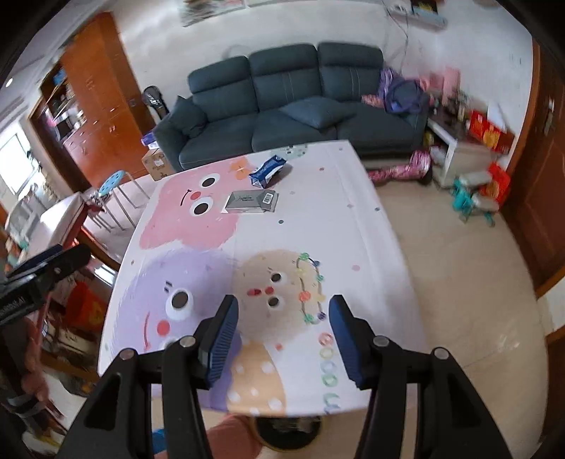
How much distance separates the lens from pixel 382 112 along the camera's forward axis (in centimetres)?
124.9

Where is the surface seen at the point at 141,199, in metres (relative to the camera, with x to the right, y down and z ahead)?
(-1.433, -0.441, 1.813)

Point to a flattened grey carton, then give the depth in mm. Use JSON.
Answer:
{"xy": [251, 201], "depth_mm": 455}

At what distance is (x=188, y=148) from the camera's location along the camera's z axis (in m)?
1.41

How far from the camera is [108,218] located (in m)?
1.76

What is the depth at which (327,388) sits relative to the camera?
243mm

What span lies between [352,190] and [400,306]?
0.899 feet

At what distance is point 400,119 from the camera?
1.18 metres

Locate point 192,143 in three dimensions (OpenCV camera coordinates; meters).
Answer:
(-0.694, -0.762, 1.427)

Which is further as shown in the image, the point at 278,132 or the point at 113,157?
the point at 113,157

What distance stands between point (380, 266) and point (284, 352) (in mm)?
210

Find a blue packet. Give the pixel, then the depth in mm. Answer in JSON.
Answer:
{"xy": [267, 170], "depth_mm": 487}

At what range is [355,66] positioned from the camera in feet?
4.18

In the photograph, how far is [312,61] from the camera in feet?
4.25

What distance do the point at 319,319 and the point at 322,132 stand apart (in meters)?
1.25

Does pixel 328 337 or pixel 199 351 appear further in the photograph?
pixel 328 337

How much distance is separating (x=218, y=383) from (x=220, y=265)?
0.21 m

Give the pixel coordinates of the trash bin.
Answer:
(288, 433)

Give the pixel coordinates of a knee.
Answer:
(230, 438)

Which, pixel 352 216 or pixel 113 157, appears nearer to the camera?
pixel 352 216

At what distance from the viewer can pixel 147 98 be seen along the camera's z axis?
1583mm
